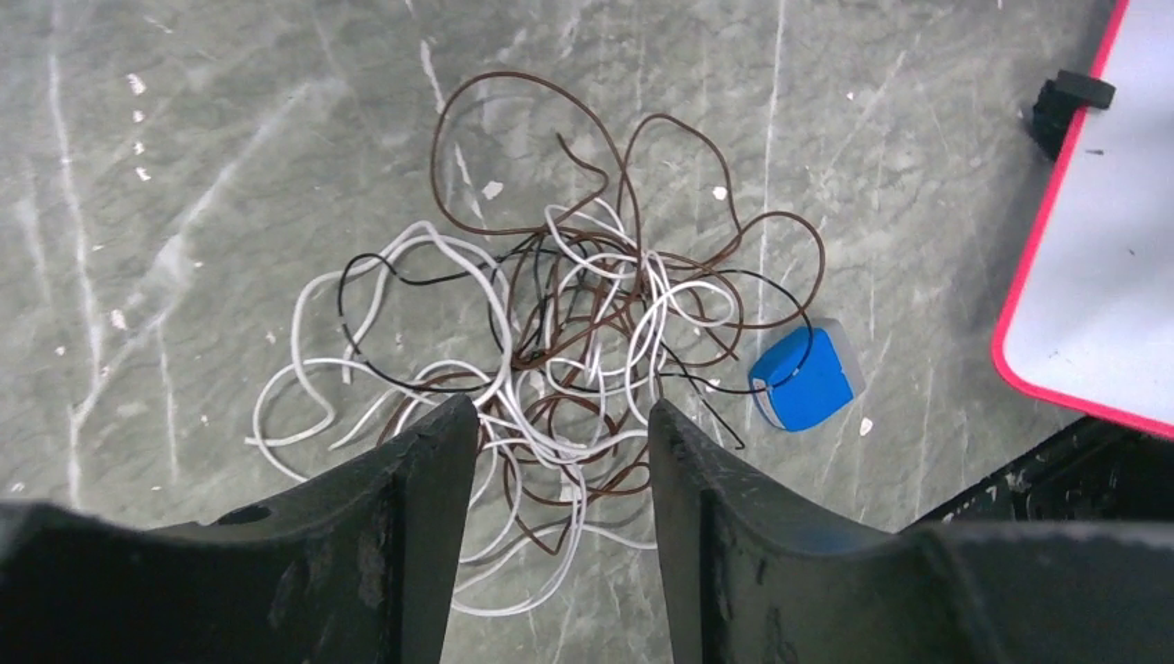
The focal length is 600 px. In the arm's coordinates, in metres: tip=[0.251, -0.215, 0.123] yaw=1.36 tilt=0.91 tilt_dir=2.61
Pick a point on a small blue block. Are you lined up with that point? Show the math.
Small blue block: pixel (796, 404)
Spot straight below the gripper: (480, 368)
Error right in the image ≈ 0.156 m
Error up in the image ≈ -0.021 m
Image right, in the arm's axes = (cos(yaw), sin(yaw)) = (cos(1.36), sin(1.36)) = (0.209, 0.978)
Image up, in the arm's axes = (-sin(yaw), cos(yaw)) = (-0.978, 0.209)
Move = error right × image right + error up × image up = 0.156 × (0.209, 0.978) + (-0.021) × (-0.978, 0.209) = (0.053, 0.148) m
New position = tip + move = (0.251, -0.215) + (0.053, 0.148) = (0.304, -0.067) m
Distance to move = √(0.053² + 0.148²) = 0.157 m
Lined up (within 0.02 m)? 0.157 ≥ 0.02, so no
